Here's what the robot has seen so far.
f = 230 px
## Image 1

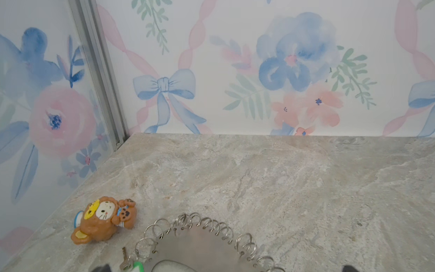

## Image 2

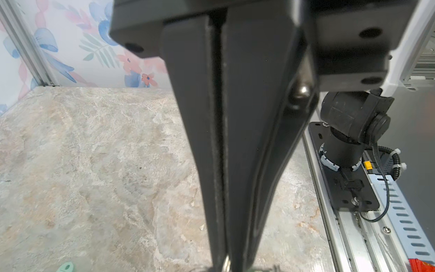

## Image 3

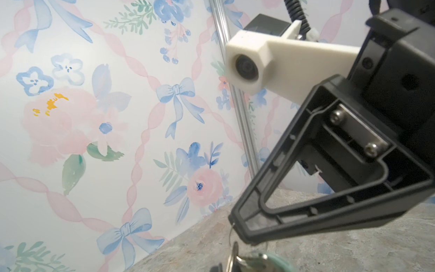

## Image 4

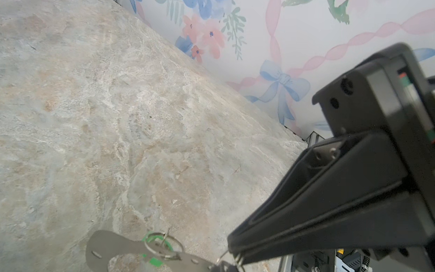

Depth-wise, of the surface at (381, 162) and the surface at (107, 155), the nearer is the surface at (381, 162).
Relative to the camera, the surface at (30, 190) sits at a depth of 28.5 cm.
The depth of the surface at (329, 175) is 9.9 cm.
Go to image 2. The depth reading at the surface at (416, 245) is 30.4 cm.
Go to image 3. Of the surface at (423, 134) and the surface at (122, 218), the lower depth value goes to the surface at (423, 134).
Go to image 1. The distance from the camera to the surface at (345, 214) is 29.4 cm.
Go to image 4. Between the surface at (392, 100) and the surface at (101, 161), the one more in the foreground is the surface at (392, 100).
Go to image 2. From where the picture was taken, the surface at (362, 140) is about 33.7 cm away.
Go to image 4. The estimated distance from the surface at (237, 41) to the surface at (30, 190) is 54.2 cm.
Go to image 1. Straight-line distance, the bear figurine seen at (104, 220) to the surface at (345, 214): 29.8 cm.
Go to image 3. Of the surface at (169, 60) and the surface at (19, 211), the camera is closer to the surface at (19, 211).
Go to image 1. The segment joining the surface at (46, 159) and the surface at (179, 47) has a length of 30.6 cm.
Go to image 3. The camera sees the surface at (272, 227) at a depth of 10.0 cm.
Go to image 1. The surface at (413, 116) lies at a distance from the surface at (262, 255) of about 43.9 cm.
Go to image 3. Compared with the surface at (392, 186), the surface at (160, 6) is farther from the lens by 63.6 cm.
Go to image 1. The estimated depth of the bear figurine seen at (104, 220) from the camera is 27.7 cm.
